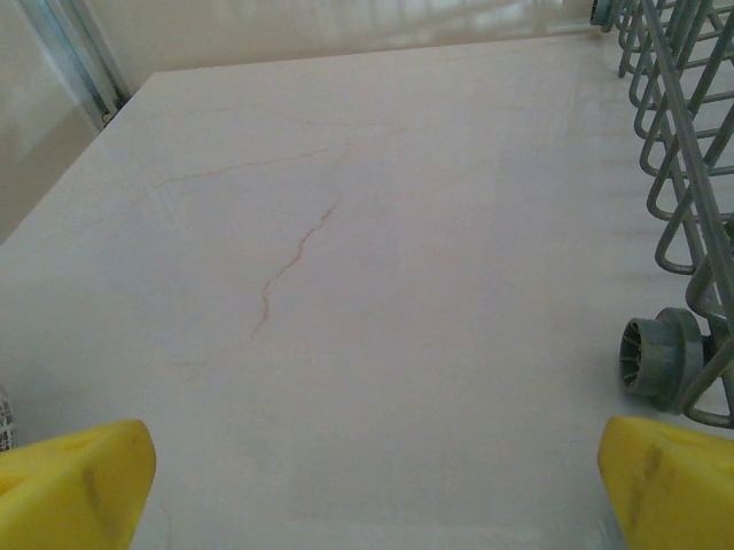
Check whether the distance from the camera to the spot at pixel [275, 449] exceeds 30 cm.
Answer: No
distance camera the spot at pixel [198, 389]
Give it in cm. Answer in a sentence.
Answer: It's 18.9 cm away.
Range to the spot at pixel [87, 453] in cm? Tell me briefly.
Answer: About 7.6 cm.
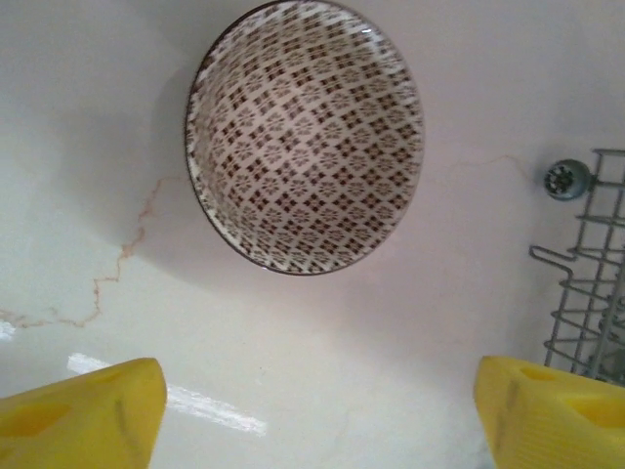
Check whether the distance from the camera to the spot at pixel [409, 374] exceeds 20 cm.
Answer: Yes
distance camera the spot at pixel [477, 451]
Give it in cm. Answer in a sentence.
Answer: It's 39.5 cm away.
Range to the spot at pixel [582, 263] in cm? Tell me briefly.
Answer: About 39.1 cm.
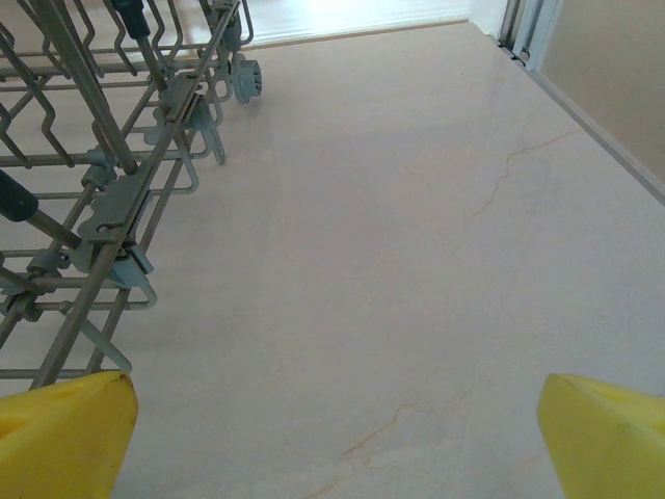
Check whether the distance from the camera to the spot at pixel [351, 115] exceeds 50 cm.
Answer: No
distance camera the spot at pixel [193, 146]
Give it in cm. Answer in a sentence.
Answer: It's 27.4 cm away.
Range to the spot at pixel [236, 227] in cm? Tell me briefly.
Answer: About 24.0 cm.
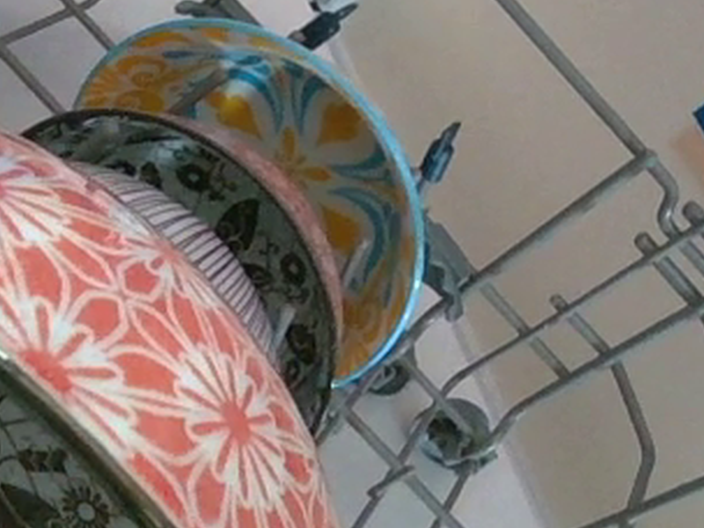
Check whether the distance from the camera to the spot at pixel [179, 431] exceeds 9 cm.
Answer: No
distance camera the spot at pixel [251, 59]
Give it in cm. Answer in a sentence.
Answer: It's 27.1 cm away.
Range to the spot at pixel [98, 100] in cm? Tell me briefly.
Answer: About 27.4 cm.
